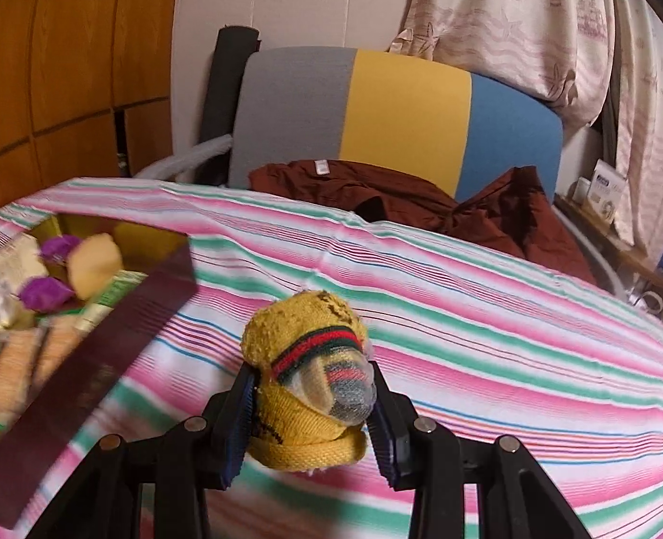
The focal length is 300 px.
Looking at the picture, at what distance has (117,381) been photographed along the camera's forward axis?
5.84 inches

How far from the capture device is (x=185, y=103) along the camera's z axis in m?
1.125

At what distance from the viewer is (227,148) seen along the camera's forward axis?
35.52 inches

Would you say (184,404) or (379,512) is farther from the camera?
(184,404)

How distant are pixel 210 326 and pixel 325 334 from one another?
0.145 m

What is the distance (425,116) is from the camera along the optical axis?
0.781 metres

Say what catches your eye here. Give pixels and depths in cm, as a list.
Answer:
- yellow knit toy (310, 373): 8.4 cm
- maroon garment (411, 199): 82.7 cm

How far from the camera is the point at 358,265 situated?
30.5 centimetres

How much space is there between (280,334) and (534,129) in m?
1.066

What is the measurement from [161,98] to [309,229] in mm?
1268

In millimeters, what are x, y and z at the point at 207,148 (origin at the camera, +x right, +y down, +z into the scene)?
(-375, -385, 800)

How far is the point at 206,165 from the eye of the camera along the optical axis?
3.320 ft

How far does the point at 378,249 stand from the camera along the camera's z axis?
1.098ft

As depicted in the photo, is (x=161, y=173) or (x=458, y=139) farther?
(x=458, y=139)

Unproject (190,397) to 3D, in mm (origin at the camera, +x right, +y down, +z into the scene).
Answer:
(-87, 79, 154)

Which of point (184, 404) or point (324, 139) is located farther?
point (324, 139)

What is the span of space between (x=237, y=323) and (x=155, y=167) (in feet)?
2.063

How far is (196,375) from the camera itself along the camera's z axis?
0.169m
